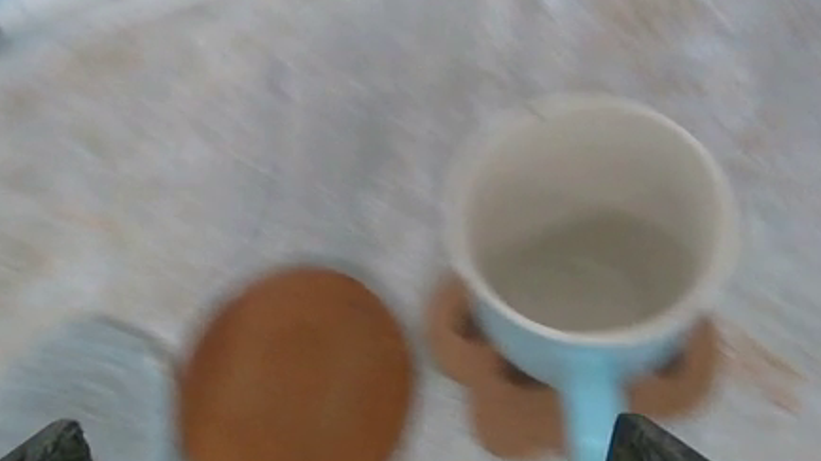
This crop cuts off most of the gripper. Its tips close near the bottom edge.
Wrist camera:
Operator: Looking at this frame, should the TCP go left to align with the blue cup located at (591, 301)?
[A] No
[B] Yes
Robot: [A]
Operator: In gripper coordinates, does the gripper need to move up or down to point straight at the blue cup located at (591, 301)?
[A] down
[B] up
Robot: [A]
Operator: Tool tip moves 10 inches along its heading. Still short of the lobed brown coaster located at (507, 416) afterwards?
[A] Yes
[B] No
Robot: [B]
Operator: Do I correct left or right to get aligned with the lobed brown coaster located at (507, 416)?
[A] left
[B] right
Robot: [B]
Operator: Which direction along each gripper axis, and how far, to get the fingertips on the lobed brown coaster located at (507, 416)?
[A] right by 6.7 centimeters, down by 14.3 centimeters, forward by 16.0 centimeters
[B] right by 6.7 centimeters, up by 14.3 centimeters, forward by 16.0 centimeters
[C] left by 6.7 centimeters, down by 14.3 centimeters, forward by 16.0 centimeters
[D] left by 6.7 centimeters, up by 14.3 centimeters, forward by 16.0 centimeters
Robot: [A]
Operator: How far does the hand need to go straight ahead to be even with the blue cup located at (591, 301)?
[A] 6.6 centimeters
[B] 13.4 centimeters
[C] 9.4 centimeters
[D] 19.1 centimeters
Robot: [D]
